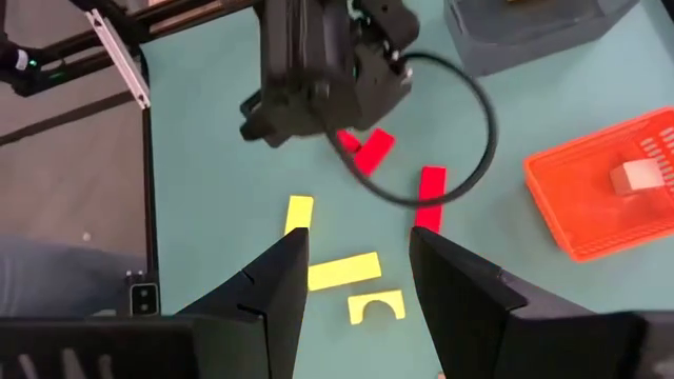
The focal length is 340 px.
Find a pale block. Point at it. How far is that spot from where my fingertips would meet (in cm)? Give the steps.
Where the fingertips would meet: pixel (367, 246), depth: about 10.9 cm
Pale block: pixel (635, 176), depth: about 34.9 cm
Forward = object depth - fingertip depth = 34.9 - 10.9 = 24.0 cm
Right of the fingertips: about 29.9 cm
Down from the fingertips: about -3.0 cm
Straight-line distance = sqrt(forward^2 + right^2 + down^2) = sqrt(24.0^2 + 29.9^2 + (-3.0)^2) = 38.5 cm
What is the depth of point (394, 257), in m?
0.419
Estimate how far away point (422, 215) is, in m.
0.411
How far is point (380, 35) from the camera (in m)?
0.288
